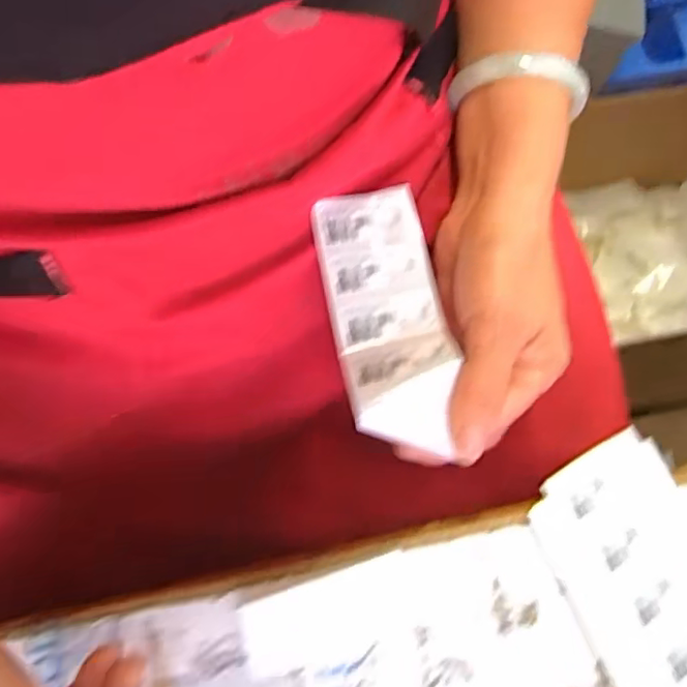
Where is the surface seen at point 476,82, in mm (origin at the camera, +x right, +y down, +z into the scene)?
(67, -133, 300)

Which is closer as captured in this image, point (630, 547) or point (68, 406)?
point (630, 547)

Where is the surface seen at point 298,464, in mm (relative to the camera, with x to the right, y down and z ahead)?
(-29, 74, 394)

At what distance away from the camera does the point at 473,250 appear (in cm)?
28.3

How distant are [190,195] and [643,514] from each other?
251 mm

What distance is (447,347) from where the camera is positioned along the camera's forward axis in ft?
0.943

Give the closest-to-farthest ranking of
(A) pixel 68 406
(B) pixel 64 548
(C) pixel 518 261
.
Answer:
(C) pixel 518 261, (A) pixel 68 406, (B) pixel 64 548

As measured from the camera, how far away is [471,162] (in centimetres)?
30.4

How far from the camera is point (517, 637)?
0.298 m

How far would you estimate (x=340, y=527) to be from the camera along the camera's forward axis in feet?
1.266

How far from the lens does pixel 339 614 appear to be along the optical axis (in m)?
0.303

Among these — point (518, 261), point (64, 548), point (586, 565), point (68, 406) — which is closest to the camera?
point (518, 261)

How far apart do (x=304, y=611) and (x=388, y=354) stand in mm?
128

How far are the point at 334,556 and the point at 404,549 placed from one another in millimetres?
34

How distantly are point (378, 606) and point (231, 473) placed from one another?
13.3 cm

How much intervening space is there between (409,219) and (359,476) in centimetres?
17.0

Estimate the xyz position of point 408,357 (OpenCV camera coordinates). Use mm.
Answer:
(30, 5, 288)

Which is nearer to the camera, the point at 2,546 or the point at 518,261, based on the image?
the point at 518,261

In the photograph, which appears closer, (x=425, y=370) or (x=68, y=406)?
(x=425, y=370)

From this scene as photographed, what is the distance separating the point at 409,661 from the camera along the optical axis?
0.298 m

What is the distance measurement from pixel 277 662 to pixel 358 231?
0.207 metres

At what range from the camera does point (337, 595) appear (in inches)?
12.02

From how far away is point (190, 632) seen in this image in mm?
299
